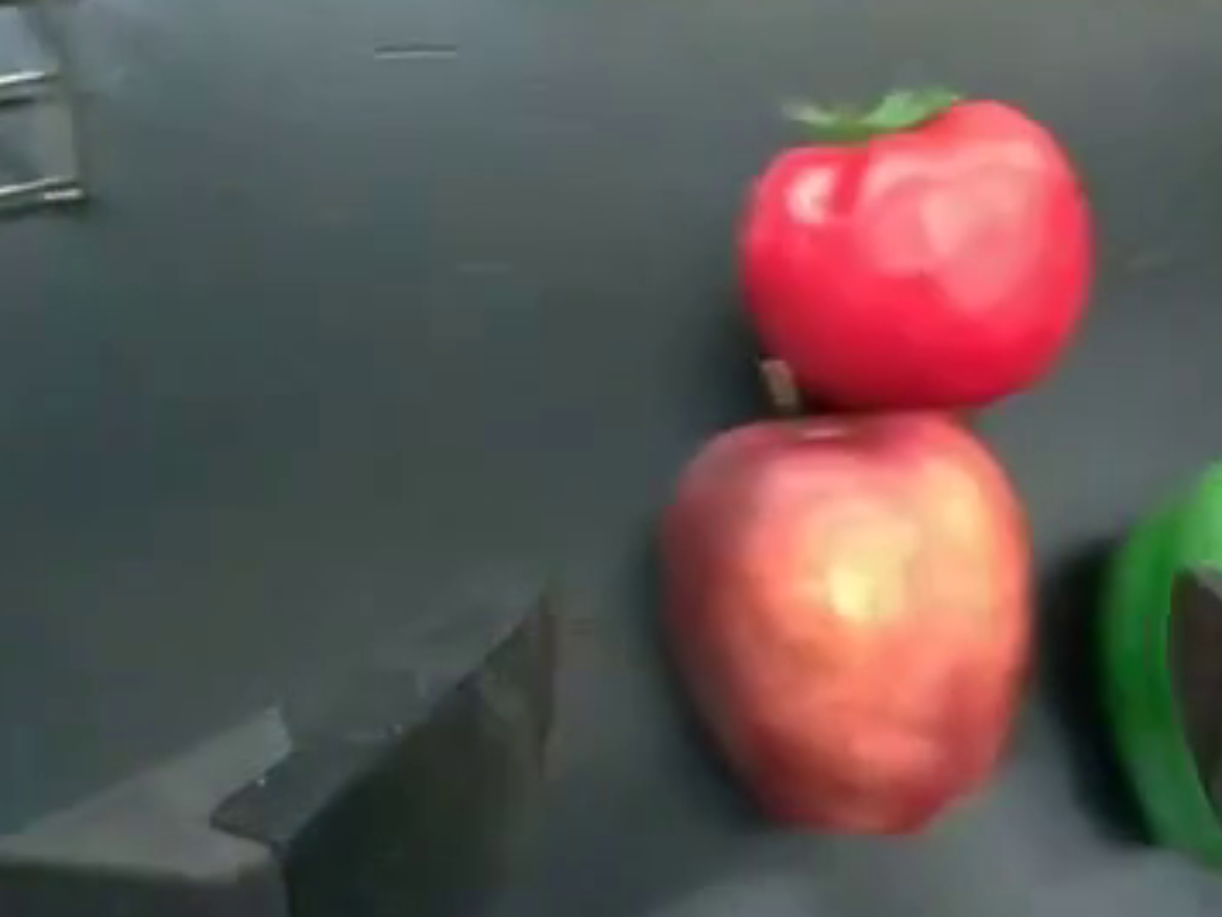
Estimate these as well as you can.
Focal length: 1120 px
**How wide must the gripper open to fit around the red apple at (846,523), in cm?**
6.2 cm

**Depth of the red apple at (846,523) from the viewer, in cm?**
18.0 cm

